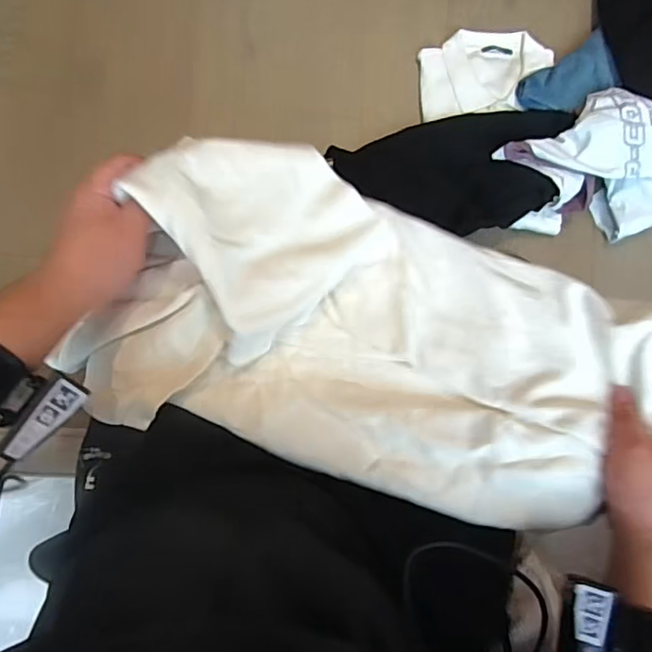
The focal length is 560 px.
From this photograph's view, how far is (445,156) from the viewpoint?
3.446ft

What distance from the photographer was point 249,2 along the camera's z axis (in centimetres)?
106.2

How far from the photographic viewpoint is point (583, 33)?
1120 millimetres

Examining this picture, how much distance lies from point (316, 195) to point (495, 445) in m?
0.263

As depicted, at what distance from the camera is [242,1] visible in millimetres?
1059

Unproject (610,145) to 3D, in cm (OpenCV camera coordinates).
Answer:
(51.8, -32.7, 101.0)

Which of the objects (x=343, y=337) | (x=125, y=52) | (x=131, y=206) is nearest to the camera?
(x=131, y=206)

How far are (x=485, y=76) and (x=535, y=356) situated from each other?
80.1cm

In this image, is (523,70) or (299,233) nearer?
(299,233)

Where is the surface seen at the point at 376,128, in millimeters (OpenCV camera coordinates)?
(98, -381, 1089)

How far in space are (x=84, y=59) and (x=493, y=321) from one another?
2.987 ft

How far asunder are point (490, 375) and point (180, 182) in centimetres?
30.4

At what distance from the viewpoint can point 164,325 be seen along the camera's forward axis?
1.531 ft

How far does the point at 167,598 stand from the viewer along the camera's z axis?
358mm

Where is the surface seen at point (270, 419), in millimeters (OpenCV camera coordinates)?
(-47, 80, 482)

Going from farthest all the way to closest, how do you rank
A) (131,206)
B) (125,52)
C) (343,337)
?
(125,52) → (343,337) → (131,206)

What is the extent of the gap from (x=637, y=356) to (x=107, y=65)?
1001 millimetres

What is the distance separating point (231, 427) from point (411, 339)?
17.5 cm

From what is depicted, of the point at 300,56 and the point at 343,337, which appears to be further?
the point at 300,56

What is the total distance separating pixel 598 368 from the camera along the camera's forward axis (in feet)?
1.609

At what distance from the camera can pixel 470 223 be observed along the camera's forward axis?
1.056 metres

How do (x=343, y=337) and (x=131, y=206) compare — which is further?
(x=343, y=337)

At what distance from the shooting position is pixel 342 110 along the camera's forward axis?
3.594ft
